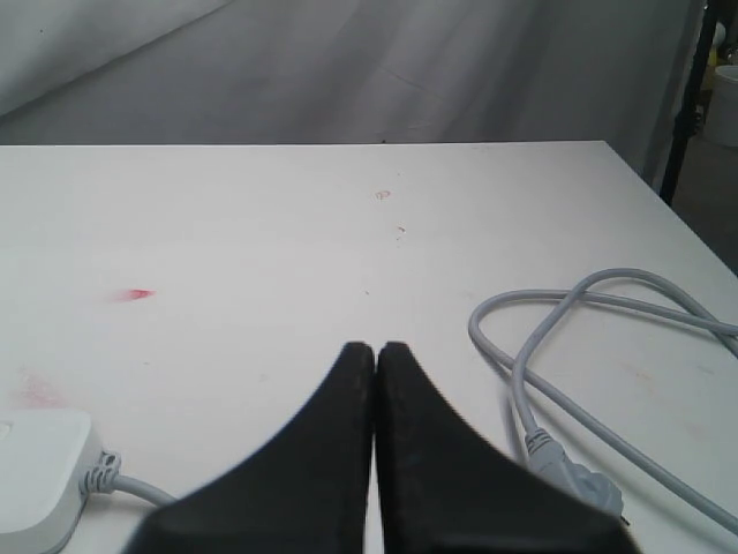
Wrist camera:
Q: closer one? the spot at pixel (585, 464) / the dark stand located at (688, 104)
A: The spot at pixel (585, 464), it seems.
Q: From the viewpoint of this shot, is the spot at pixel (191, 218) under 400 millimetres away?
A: no
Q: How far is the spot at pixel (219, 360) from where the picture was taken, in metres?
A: About 0.373 metres.
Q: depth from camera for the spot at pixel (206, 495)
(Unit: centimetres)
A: 6.1 centimetres, roughly.
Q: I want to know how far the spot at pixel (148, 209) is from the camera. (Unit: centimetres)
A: The spot at pixel (148, 209) sits about 54.3 centimetres away.
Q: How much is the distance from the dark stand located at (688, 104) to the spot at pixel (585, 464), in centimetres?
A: I'd say 80.5 centimetres.
